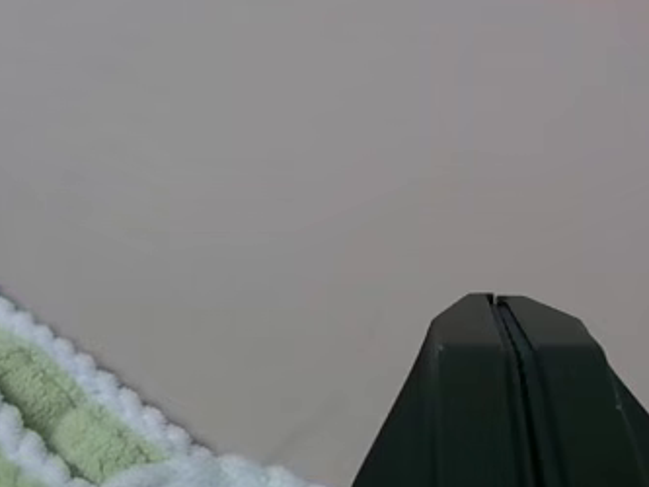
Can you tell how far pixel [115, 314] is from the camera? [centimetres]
20.7 centimeters
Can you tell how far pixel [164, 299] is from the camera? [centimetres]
21.1 centimeters
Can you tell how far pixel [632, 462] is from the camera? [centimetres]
6.2 centimeters
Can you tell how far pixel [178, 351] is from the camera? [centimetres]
19.5 centimeters
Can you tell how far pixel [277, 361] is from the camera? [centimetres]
19.0 centimeters
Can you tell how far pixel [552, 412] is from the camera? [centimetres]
6.6 centimeters
